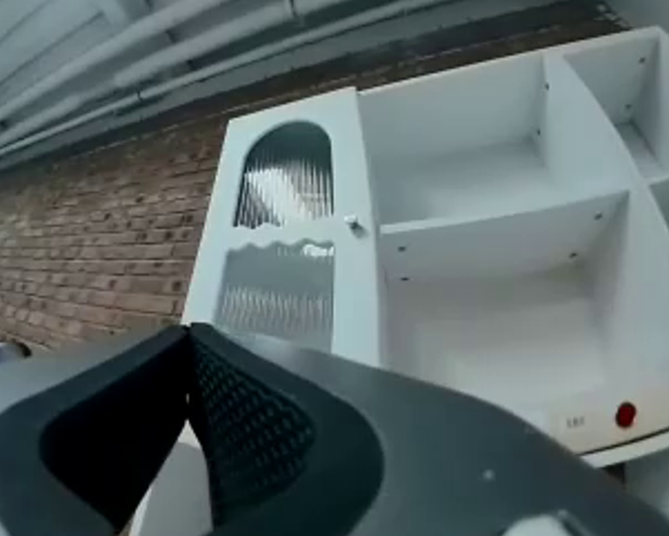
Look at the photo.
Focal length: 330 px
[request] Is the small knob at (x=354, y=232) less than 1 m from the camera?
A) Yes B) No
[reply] A
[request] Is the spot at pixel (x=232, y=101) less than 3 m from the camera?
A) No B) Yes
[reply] B
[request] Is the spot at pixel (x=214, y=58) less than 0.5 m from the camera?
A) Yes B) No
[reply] B
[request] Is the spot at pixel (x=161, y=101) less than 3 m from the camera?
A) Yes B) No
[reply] A
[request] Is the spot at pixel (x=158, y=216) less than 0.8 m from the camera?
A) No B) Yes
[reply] A
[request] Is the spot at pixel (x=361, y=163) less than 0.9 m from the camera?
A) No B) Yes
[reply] B
